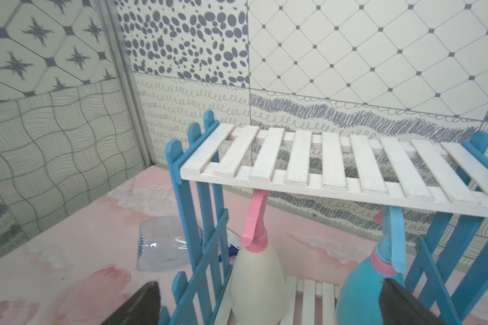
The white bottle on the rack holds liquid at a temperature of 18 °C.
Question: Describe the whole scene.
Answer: A small blue and white slatted rack stands on a pale pink surface, with a white bottle and a light-blue bottle on its lower level, each with a pink part near the top. A clear plastic object lies on the surface behind the rack to the left. The panels in the background are covered in black and white patterns, and dark gripper parts show at the bottom edge.

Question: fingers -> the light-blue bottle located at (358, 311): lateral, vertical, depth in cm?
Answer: right by 11.0 centimetres; down by 19.2 centimetres; forward by 11.6 centimetres

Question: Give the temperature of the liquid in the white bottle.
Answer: The liquid in the white bottle is at 18 °C.

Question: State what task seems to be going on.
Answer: A gripper seems to be approaching a rack to handle the bottles on it.

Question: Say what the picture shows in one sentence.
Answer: The picture shows a blue and white slatted rack holding a white bottle and a light-blue bottle, in front of patterned panels.

